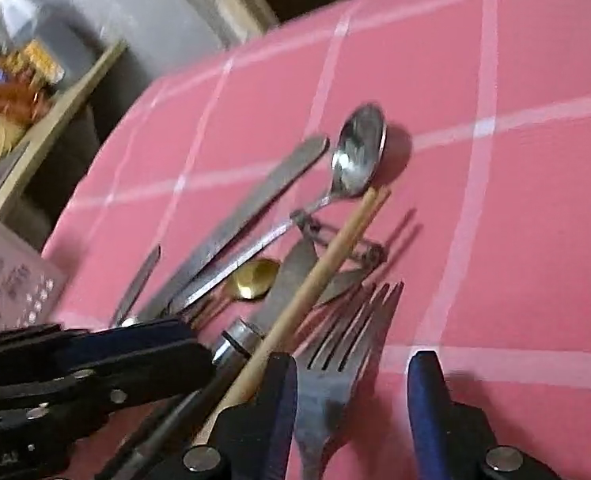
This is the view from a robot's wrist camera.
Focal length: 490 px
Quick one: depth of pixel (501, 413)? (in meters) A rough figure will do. 0.11 m.
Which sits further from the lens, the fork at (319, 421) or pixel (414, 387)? The fork at (319, 421).
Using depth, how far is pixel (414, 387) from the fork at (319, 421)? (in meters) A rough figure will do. 0.04 m.
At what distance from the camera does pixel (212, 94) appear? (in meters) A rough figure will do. 0.35 m.
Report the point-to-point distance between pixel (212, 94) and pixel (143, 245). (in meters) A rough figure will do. 0.12 m.
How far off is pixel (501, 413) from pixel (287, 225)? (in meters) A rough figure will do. 0.14 m.
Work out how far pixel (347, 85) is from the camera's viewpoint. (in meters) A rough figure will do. 0.25 m.
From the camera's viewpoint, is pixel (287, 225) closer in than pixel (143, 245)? Yes.
